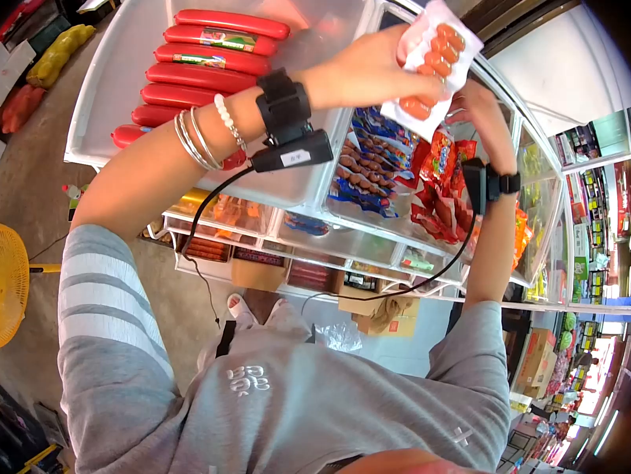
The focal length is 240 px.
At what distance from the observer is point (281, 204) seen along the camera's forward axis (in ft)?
0.795

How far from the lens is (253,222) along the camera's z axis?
2.454 feet

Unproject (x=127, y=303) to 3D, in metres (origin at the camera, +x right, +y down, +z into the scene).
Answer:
(-0.143, 0.051, 0.140)

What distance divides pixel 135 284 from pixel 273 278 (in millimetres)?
767

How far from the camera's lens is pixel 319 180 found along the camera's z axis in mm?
244

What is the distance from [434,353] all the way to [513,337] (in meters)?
1.613

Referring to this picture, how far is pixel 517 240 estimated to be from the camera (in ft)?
1.349

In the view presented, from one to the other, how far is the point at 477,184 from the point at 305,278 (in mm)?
789

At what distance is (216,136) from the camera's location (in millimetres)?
157

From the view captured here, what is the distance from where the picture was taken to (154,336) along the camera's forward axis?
0.172 m

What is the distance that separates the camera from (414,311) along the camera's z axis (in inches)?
50.32

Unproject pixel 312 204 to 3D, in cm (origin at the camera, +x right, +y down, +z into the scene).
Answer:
(-0.3, -3.4, 25.2)

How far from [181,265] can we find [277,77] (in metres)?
0.909

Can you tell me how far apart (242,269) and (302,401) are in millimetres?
699

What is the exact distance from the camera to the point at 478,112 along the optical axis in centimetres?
22.0

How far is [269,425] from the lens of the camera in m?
0.157

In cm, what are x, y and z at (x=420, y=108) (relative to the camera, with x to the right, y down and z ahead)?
(9.4, -11.3, 17.7)

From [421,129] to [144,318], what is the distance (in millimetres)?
304
